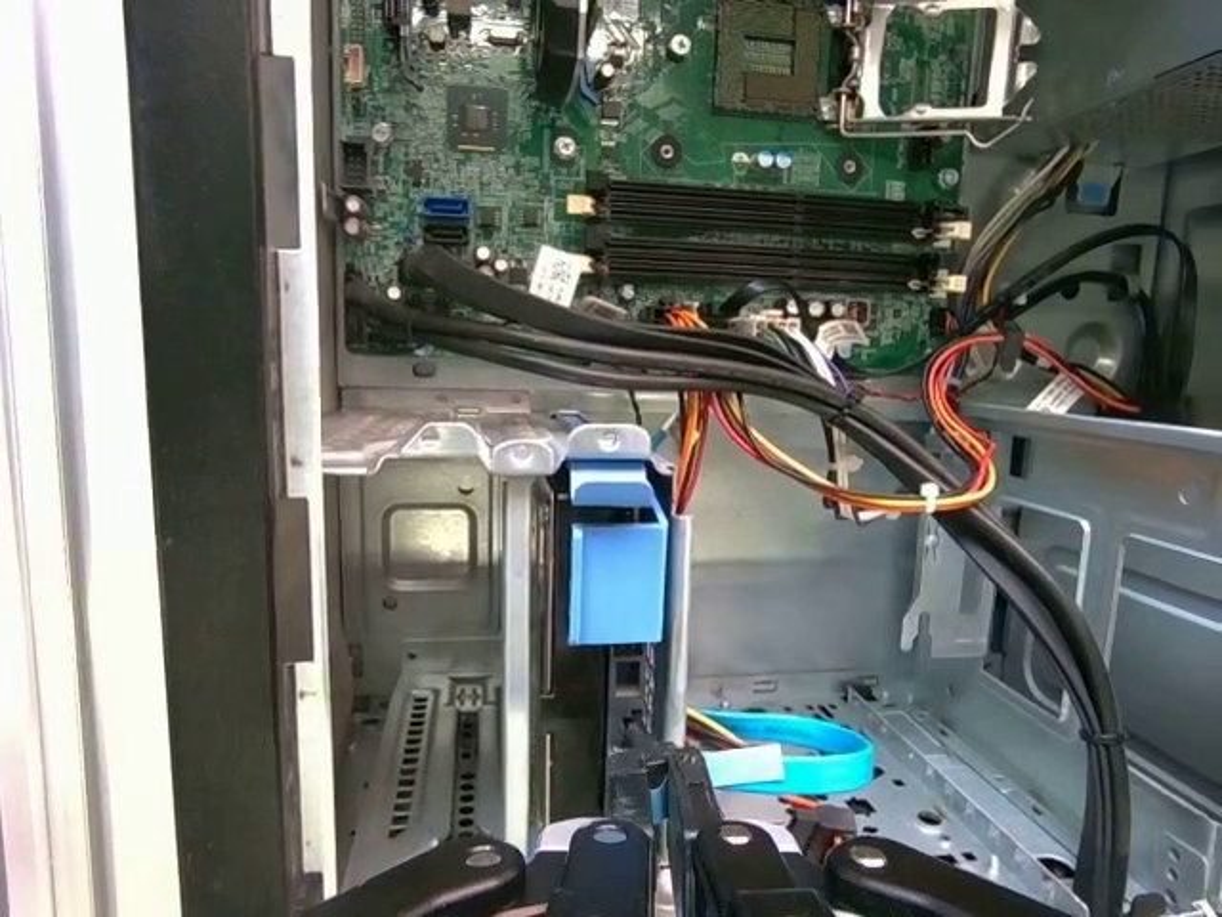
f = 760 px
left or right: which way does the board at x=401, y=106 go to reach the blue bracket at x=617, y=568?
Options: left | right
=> right
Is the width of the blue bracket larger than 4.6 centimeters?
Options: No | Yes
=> No
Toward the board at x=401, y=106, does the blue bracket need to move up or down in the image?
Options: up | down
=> up
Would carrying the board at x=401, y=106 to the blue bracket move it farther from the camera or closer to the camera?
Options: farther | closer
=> closer
